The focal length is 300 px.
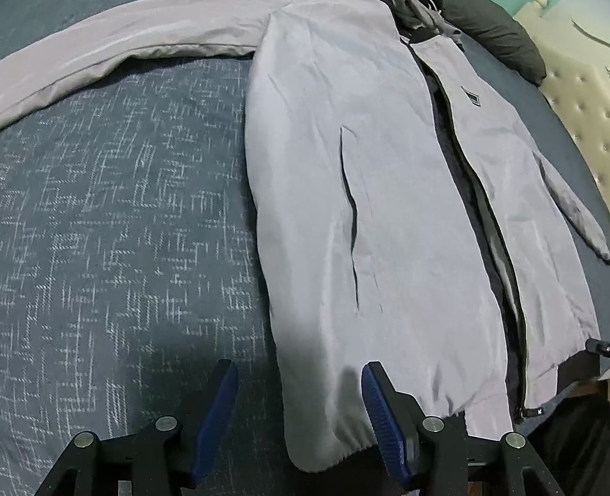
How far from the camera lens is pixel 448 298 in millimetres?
180

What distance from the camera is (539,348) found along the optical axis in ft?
0.690

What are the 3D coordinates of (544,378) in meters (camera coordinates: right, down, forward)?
(0.241, 0.117, 0.200)

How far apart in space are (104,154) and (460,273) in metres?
0.256

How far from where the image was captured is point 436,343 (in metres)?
0.163

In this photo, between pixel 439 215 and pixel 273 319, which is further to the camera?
pixel 439 215

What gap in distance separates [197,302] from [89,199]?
93 millimetres

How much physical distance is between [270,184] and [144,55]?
171mm

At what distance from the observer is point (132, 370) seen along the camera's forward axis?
115 mm

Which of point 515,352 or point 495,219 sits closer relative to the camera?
point 515,352

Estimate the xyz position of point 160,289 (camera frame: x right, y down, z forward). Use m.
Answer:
(-0.073, 0.019, 0.137)

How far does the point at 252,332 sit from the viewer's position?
14.5 cm

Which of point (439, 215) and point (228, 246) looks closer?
point (228, 246)

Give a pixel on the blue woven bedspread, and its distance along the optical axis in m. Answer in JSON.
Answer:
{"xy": [83, 249], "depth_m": 0.128}

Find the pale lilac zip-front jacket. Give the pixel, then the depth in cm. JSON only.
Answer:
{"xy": [374, 191], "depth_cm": 19.5}

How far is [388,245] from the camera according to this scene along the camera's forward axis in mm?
180

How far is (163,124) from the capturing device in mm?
180

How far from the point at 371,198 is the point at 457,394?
5.42 inches

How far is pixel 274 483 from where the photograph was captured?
11.5 centimetres
